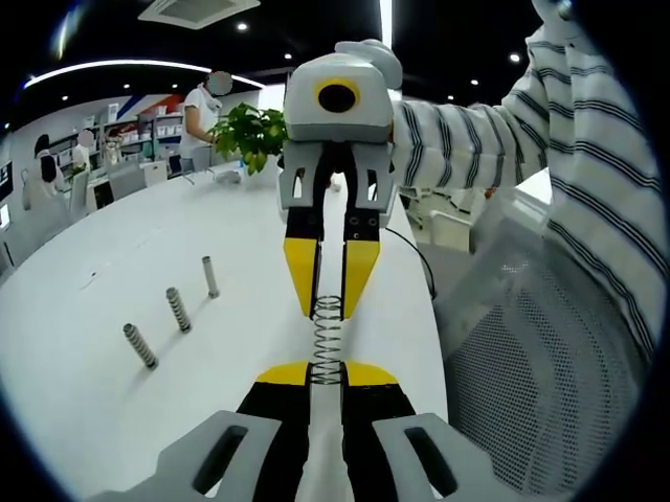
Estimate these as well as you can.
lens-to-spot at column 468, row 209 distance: 3.758 metres
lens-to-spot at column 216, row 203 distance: 0.594 metres
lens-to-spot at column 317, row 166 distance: 0.146 metres
